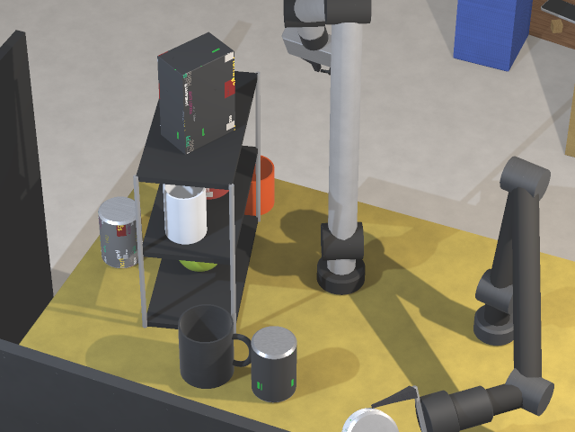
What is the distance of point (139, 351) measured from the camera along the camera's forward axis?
3085 millimetres

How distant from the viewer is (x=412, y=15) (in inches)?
196.15

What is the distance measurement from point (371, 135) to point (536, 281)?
1.740 metres

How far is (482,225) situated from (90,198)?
36.95 inches

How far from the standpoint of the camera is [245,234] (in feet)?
10.792

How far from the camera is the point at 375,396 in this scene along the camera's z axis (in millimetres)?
3012

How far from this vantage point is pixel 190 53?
2884 mm

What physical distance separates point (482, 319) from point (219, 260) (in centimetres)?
46.0

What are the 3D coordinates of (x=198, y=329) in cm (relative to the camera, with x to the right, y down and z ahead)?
(-14.8, 18.9, 305.0)

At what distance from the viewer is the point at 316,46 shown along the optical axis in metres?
3.255

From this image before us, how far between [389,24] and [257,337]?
2.141m

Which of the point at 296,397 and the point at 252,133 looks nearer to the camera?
the point at 296,397

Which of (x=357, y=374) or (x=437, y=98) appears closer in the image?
(x=357, y=374)

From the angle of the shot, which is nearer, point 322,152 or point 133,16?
point 322,152

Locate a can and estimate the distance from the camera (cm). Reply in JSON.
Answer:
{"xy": [119, 232], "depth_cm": 317.4}

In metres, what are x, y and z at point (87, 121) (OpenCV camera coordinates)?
(-0.504, -0.239, 4.631)

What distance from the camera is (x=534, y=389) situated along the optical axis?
2836 millimetres

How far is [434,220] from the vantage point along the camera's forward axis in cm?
435.9
